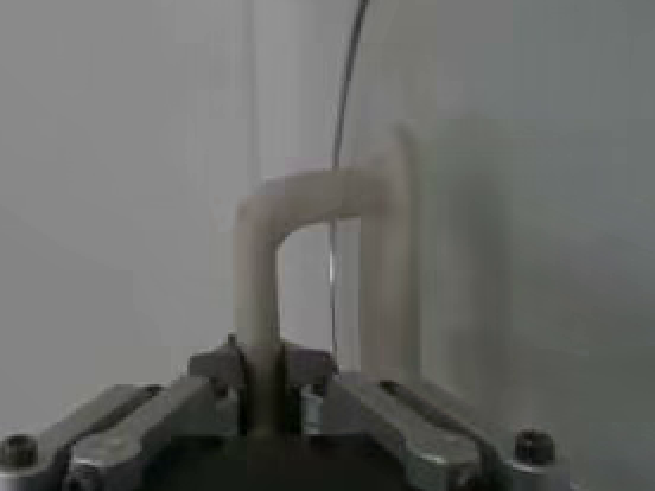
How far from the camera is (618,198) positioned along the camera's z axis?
183 millimetres

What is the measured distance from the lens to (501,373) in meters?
0.241

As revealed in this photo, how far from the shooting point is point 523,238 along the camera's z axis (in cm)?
22.2

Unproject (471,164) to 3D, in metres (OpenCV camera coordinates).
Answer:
(0.043, -0.025, 0.247)

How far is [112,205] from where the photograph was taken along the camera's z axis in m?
0.486

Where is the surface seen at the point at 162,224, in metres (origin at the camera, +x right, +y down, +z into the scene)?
(-0.109, -0.014, 0.504)

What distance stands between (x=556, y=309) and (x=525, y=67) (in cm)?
6.3

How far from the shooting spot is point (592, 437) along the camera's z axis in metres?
0.200

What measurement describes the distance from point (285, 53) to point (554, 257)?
27.5cm

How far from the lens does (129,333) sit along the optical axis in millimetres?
507

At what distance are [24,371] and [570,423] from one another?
0.370 m

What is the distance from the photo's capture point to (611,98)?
0.597 feet

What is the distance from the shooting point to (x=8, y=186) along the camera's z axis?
0.453 meters

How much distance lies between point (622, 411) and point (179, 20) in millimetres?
387

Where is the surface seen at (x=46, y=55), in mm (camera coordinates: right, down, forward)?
(-172, -115, 451)

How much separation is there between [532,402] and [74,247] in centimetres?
33.4

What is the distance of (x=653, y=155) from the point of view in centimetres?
17.1
